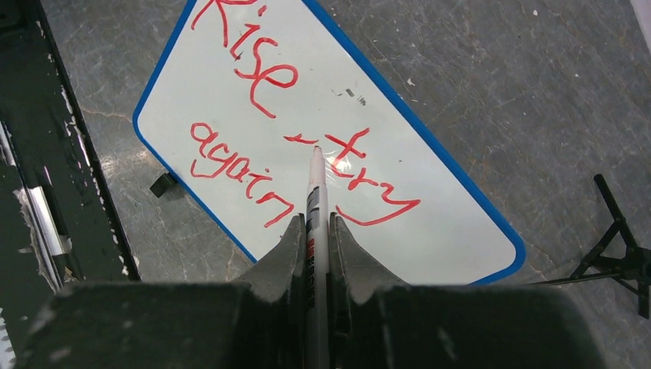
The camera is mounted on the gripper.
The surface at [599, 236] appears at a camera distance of 421 millimeters.
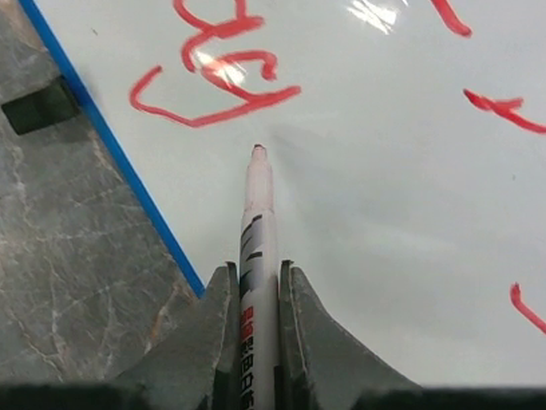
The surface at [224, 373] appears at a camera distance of 81 millimeters.
